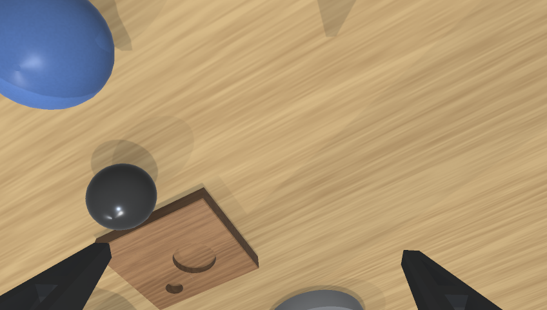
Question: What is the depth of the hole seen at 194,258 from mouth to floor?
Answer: 4 millimeters.

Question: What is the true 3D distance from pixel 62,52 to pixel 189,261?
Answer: 136 millimeters.

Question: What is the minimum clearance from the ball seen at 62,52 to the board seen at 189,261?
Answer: 71 millimeters.

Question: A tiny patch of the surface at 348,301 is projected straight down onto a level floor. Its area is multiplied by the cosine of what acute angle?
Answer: 86 degrees.

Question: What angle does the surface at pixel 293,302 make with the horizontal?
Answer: 84 degrees.

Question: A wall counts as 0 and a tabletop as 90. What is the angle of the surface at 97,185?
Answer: 27 degrees.

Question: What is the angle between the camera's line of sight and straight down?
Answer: 33 degrees.

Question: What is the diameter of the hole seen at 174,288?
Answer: 10 millimeters.

